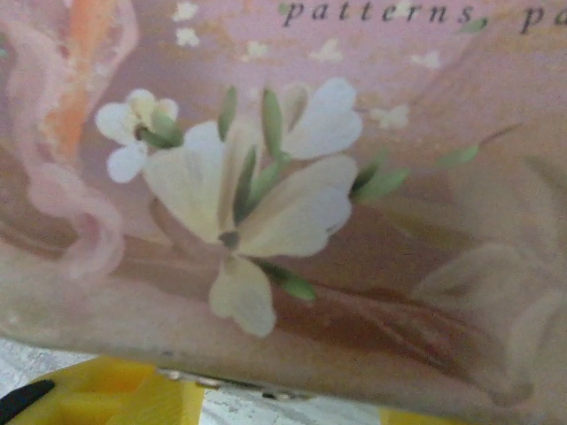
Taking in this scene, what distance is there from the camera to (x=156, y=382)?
6.6 cm

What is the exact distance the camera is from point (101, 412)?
0.194ft

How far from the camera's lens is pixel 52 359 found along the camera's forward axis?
130 millimetres

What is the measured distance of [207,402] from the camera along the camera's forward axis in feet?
0.40

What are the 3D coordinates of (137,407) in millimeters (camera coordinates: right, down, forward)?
(-24, 33, 57)

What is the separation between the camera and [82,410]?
59mm

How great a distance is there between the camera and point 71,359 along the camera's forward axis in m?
0.13

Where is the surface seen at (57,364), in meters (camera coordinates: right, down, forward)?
(-0.086, 0.058, 0.130)

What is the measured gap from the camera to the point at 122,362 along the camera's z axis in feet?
0.24

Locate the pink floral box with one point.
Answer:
(425, 114)

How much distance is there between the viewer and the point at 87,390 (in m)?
0.06
